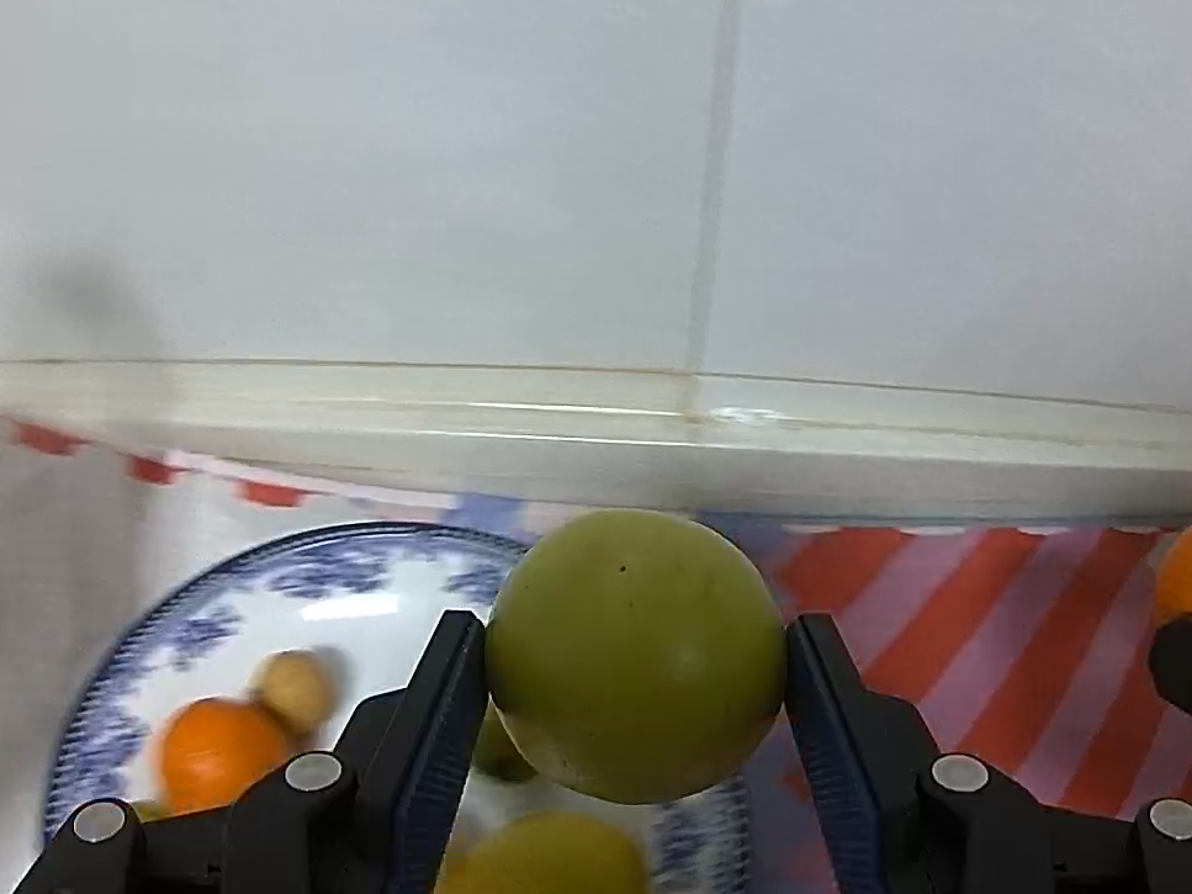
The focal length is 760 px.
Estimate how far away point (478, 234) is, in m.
0.221
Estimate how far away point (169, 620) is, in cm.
22.3
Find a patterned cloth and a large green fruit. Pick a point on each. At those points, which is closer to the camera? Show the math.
Patterned cloth: at (1016, 636), depth ≈ 24.9 cm
Large green fruit: at (632, 636), depth ≈ 9.9 cm
Comparison: 9.9 < 24.9
Answer: large green fruit
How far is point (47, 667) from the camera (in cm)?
18.3
